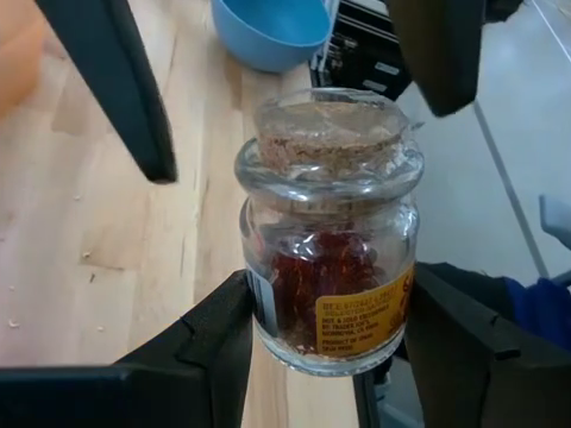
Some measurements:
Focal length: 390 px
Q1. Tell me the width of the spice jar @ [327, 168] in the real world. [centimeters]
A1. 3.7 cm

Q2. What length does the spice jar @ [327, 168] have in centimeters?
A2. 6.5 cm

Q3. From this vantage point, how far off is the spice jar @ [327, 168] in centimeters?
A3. 6.8 cm

